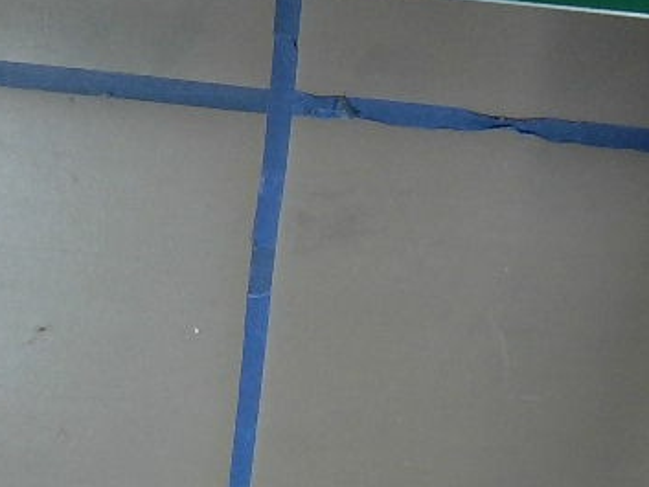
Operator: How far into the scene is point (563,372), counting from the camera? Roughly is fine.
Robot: roughly 40 centimeters
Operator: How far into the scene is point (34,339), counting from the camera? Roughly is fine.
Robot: roughly 38 centimeters
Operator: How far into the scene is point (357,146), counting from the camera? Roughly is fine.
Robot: roughly 36 centimeters
